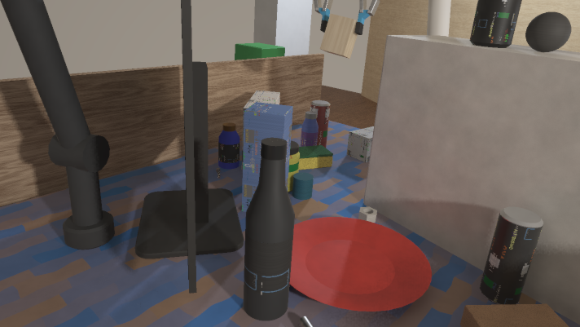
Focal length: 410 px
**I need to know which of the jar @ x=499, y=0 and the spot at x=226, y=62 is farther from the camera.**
The spot at x=226, y=62.

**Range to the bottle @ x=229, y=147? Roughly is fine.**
Approx. 95 centimetres.

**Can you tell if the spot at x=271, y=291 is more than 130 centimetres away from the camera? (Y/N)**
N.

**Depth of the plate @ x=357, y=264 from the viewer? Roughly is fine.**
Approx. 64 centimetres.

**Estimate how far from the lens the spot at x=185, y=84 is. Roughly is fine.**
Approx. 37 centimetres.

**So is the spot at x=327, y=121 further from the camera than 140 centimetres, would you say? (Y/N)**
N.

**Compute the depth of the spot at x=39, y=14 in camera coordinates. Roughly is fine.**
Approx. 49 centimetres.

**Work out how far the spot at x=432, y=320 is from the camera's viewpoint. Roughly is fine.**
Approx. 55 centimetres.

